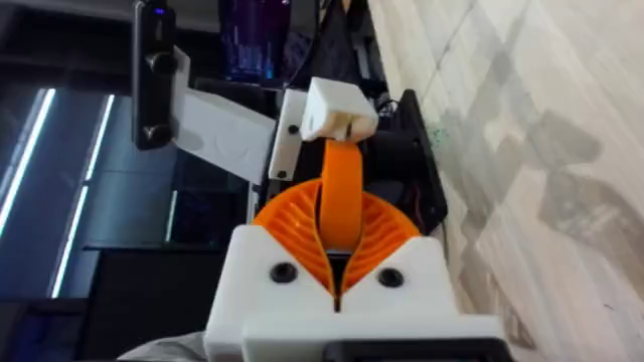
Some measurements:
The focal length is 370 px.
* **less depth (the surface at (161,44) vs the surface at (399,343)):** The surface at (399,343)
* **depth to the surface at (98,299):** 1.52 metres
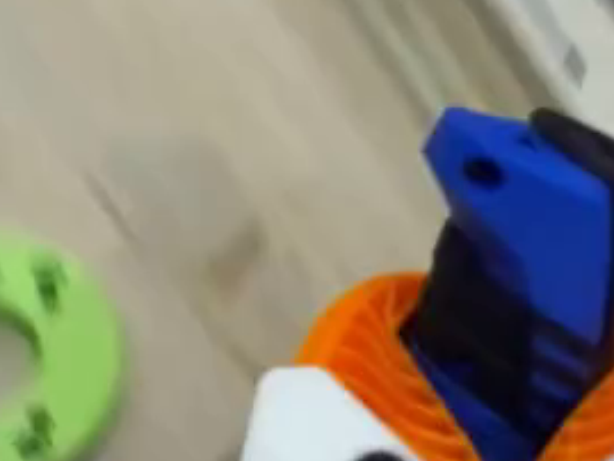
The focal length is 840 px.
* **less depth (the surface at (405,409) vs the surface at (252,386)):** The surface at (405,409)
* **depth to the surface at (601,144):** 0.16 metres
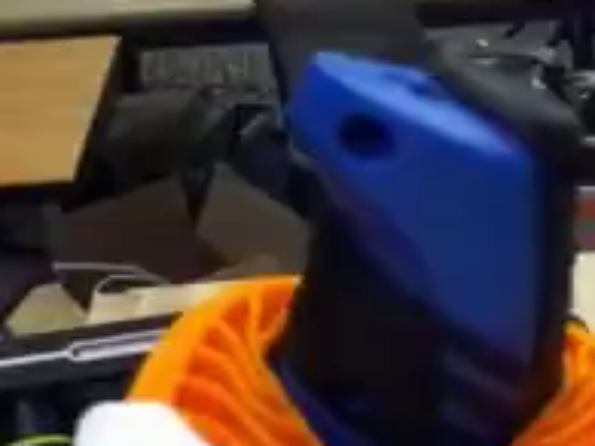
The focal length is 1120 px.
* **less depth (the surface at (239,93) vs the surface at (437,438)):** The surface at (437,438)
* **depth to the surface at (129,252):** 1.16 metres
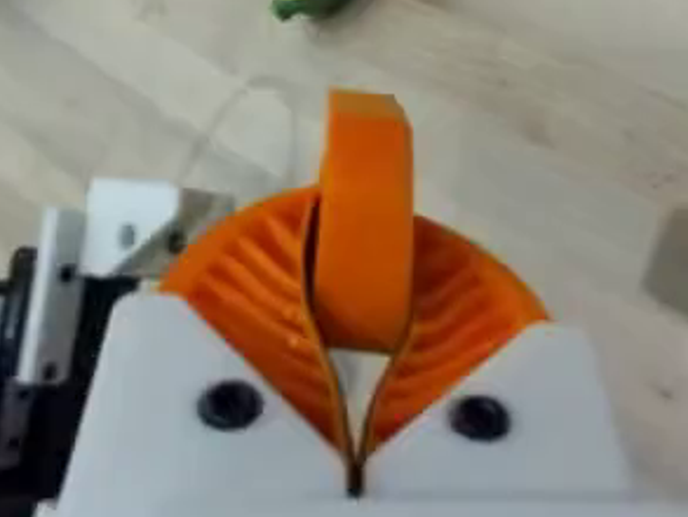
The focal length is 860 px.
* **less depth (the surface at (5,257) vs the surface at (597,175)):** The surface at (597,175)
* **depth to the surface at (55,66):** 0.72 metres
